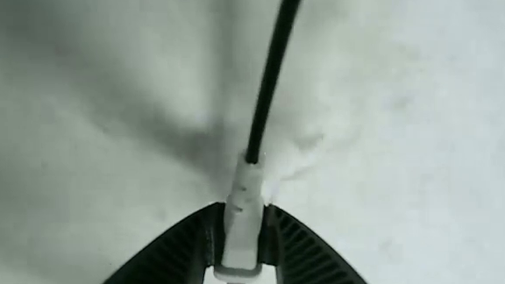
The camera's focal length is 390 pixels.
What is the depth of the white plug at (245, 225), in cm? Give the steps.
True size: about 1.1 cm
Edge pixels: (223, 221), (260, 228)
Apparent size = sqrt((260 - 223)^2 + (228 - 221)^2) = 38 px
Distance from the camera = focal length * true size / apparent size = 390 * 1.1 / 38 = 11.3 cm
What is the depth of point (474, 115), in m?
0.10
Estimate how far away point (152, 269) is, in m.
0.10
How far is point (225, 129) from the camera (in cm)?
11.1
